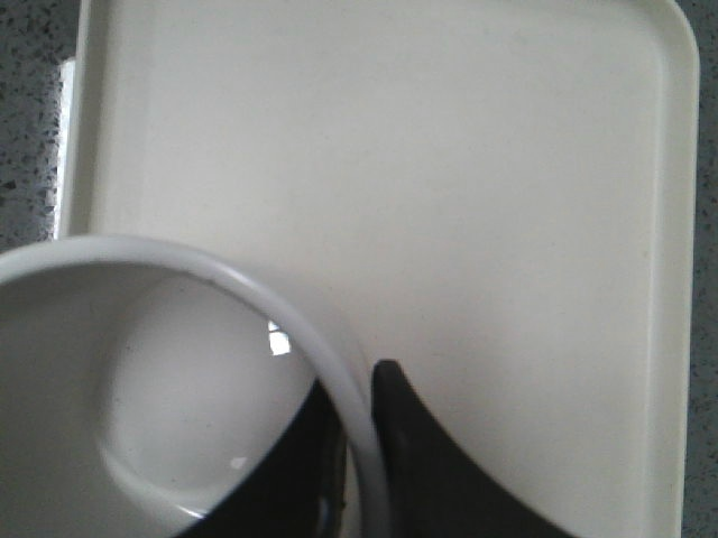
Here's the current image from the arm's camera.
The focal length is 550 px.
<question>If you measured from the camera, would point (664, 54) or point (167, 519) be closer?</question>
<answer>point (167, 519)</answer>
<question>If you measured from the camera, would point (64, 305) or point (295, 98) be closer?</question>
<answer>point (64, 305)</answer>
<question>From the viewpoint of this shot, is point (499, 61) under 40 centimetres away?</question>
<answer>yes</answer>
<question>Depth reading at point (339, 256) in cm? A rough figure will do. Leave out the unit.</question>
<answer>20</answer>
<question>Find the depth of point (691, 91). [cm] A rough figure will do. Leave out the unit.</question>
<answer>22</answer>
